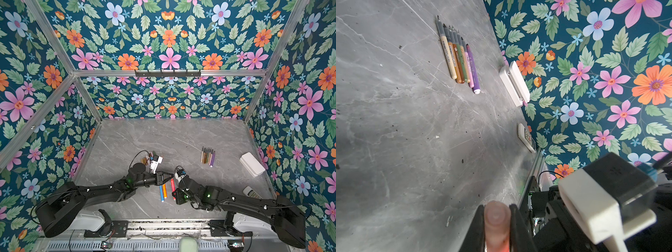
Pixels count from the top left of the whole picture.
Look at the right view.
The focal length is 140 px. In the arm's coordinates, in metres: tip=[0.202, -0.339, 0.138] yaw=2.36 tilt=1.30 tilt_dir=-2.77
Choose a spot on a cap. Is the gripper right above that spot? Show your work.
Cap: at (496, 215)
Where the gripper would land: (397, 224)
Error right in the picture ≈ -0.013 m (as if seen from straight overhead; perspective puts the point's pixel right of the landing spot)
Error up in the picture ≈ -0.003 m
Picture right, in the arm's axes = (cos(yaw), sin(yaw)) = (cos(2.36), sin(2.36)) = (-0.710, 0.704)
Picture up, in the arm's axes = (-sin(yaw), cos(yaw)) = (-0.704, -0.710)
Move = error right × picture right + error up × picture up = -0.013 × (-0.710, 0.704) + (-0.003) × (-0.704, -0.710) = (0.011, -0.007) m
Goal = tip + move = (0.202, -0.339) + (0.011, -0.007) = (0.213, -0.346) m
Length of the move = √(0.011² + (-0.007)²) = 0.013 m
Lined up (within 0.02 m)? 0.013 < 0.02, so yes
